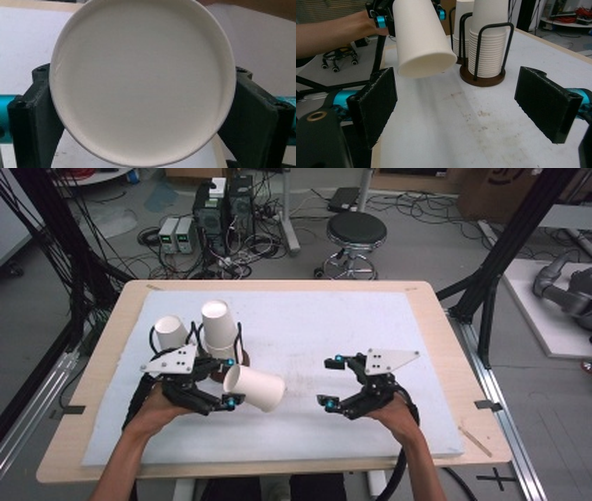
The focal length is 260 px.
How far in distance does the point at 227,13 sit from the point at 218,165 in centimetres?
257.6

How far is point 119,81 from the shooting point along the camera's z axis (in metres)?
0.081

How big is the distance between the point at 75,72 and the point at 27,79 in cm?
30.0

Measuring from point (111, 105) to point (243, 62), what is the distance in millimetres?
1864

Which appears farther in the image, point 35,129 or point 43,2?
point 43,2

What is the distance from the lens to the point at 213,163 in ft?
0.892

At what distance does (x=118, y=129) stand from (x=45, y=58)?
1.146 feet

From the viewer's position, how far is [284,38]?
7.422ft

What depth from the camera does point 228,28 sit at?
91.34 inches

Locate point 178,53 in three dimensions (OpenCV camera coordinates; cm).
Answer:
(0.9, -1.0, 8.4)

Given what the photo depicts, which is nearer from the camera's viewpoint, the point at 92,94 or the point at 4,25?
the point at 92,94

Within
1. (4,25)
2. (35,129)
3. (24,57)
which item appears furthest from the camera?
(4,25)

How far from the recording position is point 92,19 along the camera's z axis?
7.9 cm

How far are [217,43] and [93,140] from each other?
4.8cm

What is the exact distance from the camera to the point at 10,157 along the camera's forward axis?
0.234m

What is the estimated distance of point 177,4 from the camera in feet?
0.264

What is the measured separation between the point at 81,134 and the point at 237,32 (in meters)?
2.332

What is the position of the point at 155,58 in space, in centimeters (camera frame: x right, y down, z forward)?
(0.2, -0.8, 8.3)

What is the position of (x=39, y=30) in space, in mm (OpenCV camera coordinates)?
(-208, -103, 471)

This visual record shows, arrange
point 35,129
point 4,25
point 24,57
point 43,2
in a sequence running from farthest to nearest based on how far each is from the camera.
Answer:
point 43,2 → point 4,25 → point 24,57 → point 35,129

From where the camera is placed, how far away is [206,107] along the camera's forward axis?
3.25 inches

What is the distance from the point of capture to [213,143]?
0.296m

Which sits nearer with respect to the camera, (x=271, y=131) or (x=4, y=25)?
(x=271, y=131)
